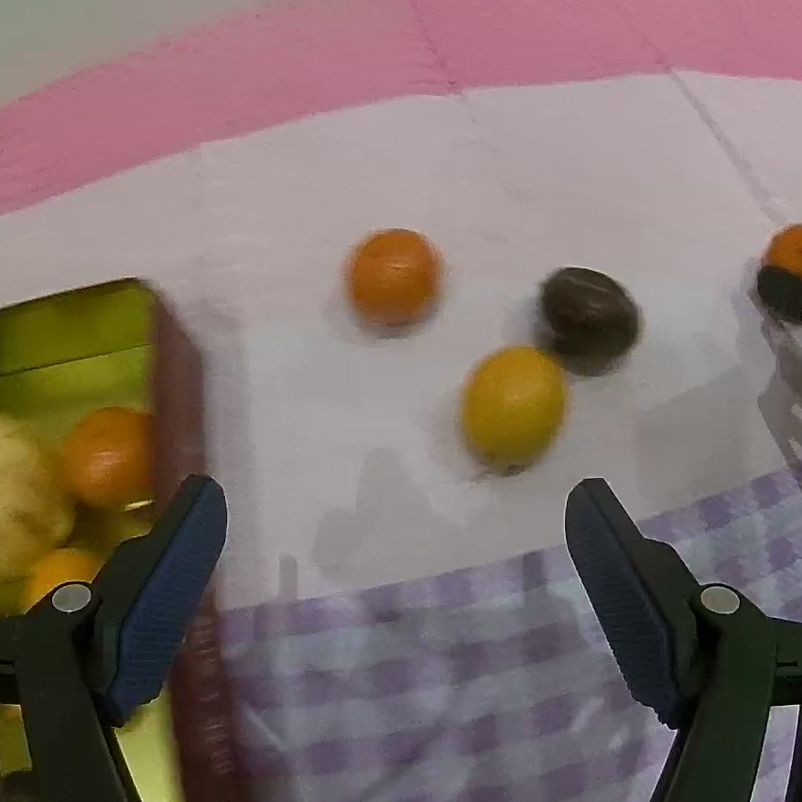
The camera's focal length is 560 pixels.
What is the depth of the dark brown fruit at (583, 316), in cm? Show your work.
Physical span: about 4.0 cm
Opposite edges: (545, 279), (622, 355)
Apparent span = sqrt((622 - 545)^2 + (355 - 279)^2) = 108 px
Distance = focal length * physical span / apparent span = 560 * 4.0 / 108 = 20.7 cm
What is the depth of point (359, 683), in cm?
15.8
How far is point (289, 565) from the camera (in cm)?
18.1
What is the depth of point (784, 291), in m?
0.192
